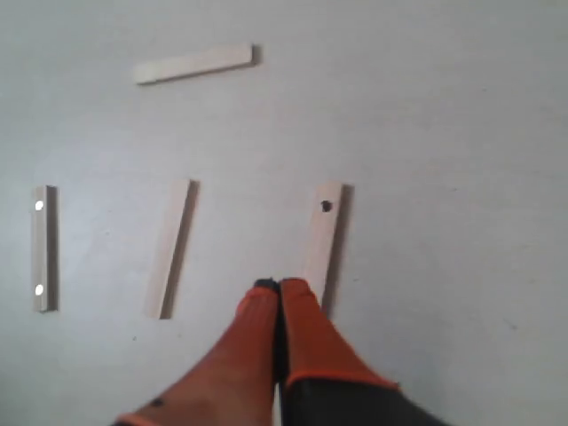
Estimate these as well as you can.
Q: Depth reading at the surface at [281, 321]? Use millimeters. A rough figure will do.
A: 96
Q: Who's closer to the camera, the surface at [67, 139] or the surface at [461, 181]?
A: surface at [461, 181]
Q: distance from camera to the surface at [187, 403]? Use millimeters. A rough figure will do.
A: 63
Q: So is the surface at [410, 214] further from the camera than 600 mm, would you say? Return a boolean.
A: False
